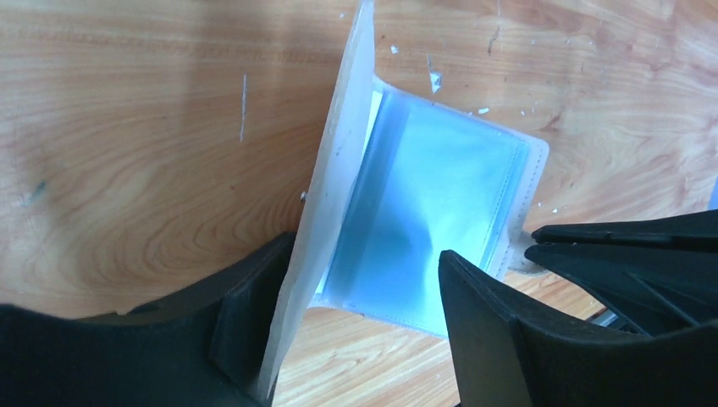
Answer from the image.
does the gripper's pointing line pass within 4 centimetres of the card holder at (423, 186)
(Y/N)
Y
